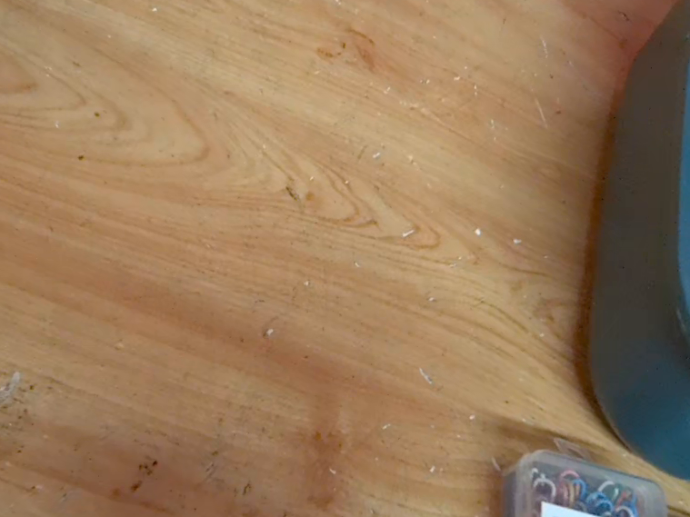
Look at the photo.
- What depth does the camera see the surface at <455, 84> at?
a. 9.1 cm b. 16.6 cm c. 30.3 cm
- c. 30.3 cm
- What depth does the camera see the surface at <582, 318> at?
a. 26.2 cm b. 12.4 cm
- a. 26.2 cm
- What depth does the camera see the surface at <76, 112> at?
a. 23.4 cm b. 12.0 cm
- a. 23.4 cm
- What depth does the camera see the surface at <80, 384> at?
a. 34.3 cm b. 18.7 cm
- b. 18.7 cm
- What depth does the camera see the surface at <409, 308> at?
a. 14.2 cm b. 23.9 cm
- b. 23.9 cm
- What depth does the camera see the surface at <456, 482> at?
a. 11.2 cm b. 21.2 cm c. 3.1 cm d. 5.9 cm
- b. 21.2 cm
